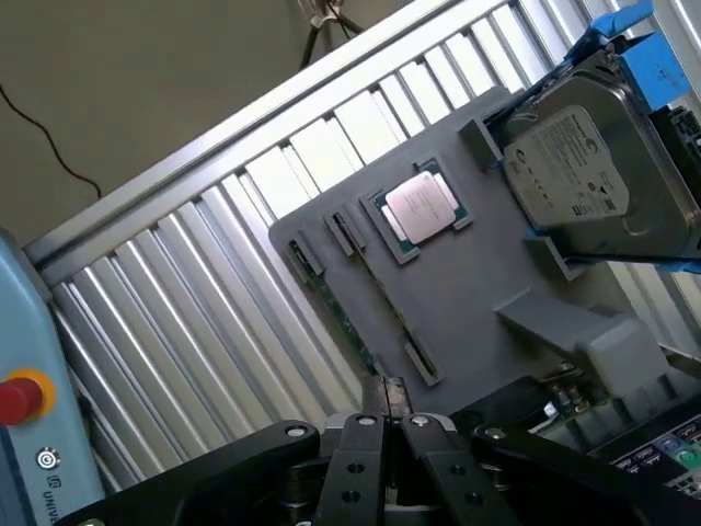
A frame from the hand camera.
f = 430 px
greater camera distance (the gray holder at column 472, row 297, the hard drive at column 581, row 166): The gray holder.
estimated depth of the ram at column 343, row 324: 31 cm.
the processor chip at column 422, row 209 depth (from camera): 31 cm.
